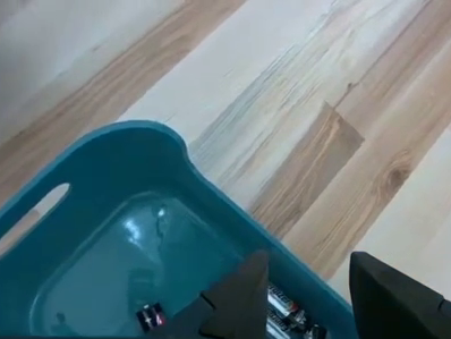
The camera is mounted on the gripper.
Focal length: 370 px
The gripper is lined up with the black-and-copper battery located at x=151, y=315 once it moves 8.5 cm left and 7.9 cm down.
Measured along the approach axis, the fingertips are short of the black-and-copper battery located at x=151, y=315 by 8.6 cm.
